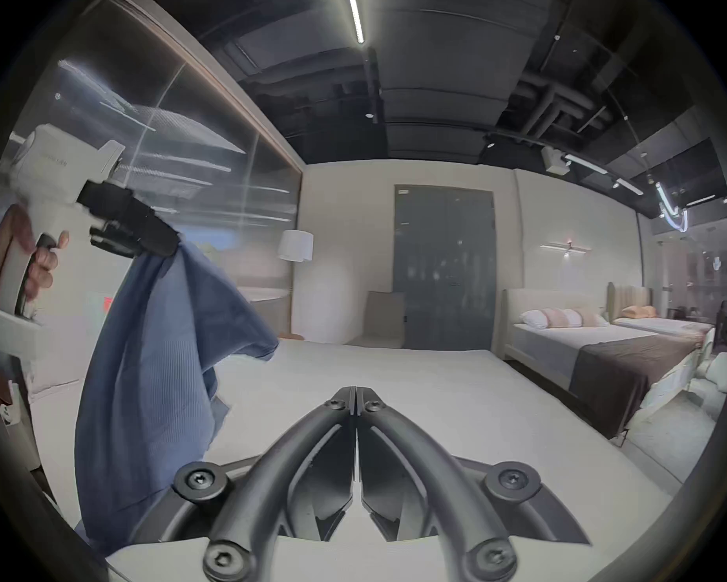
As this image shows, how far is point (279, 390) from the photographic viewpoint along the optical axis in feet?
2.18

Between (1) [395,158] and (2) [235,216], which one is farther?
(1) [395,158]

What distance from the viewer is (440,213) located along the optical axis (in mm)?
2797

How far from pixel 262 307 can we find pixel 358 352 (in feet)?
5.15

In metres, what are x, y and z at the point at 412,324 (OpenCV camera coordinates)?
(0.643, 0.443, 2.845)

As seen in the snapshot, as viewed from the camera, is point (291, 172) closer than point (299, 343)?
No

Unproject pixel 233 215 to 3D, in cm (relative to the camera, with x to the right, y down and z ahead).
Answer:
(-119.1, -70.0, 175.3)

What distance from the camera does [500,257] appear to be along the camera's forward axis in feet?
8.80

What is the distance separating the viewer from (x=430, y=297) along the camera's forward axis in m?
2.82

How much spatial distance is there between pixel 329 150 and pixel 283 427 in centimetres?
361.1

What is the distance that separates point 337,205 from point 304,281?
1.16 metres

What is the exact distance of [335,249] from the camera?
9.721 ft

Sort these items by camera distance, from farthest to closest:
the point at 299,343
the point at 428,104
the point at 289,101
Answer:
the point at 289,101 > the point at 428,104 > the point at 299,343

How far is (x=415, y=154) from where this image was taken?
2719mm

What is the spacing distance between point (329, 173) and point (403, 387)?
314.4 cm

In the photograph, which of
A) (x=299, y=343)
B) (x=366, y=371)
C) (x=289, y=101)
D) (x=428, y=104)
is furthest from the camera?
(x=289, y=101)

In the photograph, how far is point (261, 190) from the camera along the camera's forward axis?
84.07 inches

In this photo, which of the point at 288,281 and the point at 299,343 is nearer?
the point at 299,343

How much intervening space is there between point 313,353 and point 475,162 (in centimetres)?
328.5

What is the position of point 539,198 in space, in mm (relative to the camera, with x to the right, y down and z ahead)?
(2707, -1414, 2531)

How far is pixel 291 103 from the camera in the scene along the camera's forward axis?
8.452 ft

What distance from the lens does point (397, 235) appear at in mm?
2872

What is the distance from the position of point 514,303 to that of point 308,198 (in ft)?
10.52
